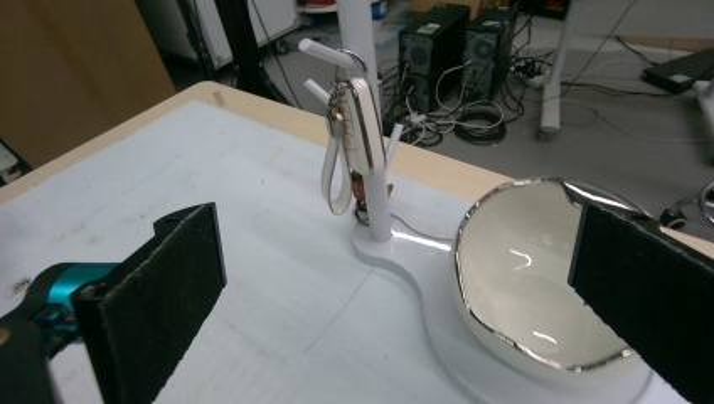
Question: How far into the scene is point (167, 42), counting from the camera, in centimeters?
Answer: It's about 213.3 centimeters away.

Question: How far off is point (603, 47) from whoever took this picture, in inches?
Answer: 77.6 inches, roughly.

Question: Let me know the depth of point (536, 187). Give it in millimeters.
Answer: Somewhere near 252 millimeters.

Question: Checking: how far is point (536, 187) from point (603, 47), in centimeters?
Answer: They're about 226.7 centimeters apart.

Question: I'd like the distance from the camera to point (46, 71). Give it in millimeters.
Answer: Point (46, 71) sits about 1530 millimeters away.

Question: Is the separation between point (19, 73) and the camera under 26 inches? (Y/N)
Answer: N.

